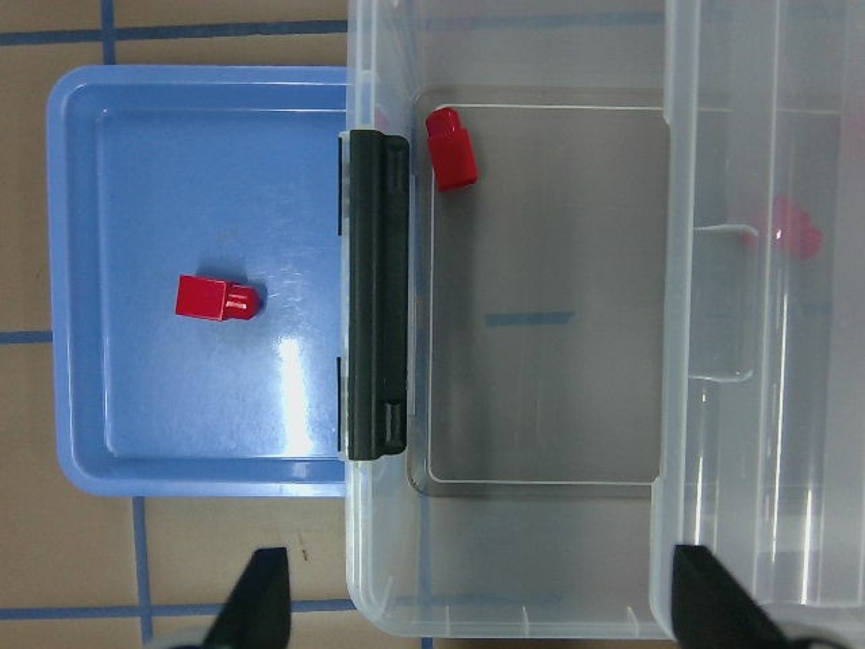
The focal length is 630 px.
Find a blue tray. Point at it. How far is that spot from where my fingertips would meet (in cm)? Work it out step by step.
Where the fingertips would meet: at (484, 551), depth ≈ 16.0 cm
Blue tray: at (187, 169), depth ≈ 50.5 cm
Ahead = object depth - fingertip depth = 50.5 - 16.0 = 34.5 cm
Right of the fingertips ≈ -21.5 cm
Down from the fingertips ≈ -18.3 cm
Straight-line distance = √(ahead² + right² + down²) = √(34.5² + (-21.5)² + (-18.3)²) = 44.6 cm
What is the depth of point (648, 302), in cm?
51.2
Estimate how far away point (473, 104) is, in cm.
50.0
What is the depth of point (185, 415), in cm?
51.6
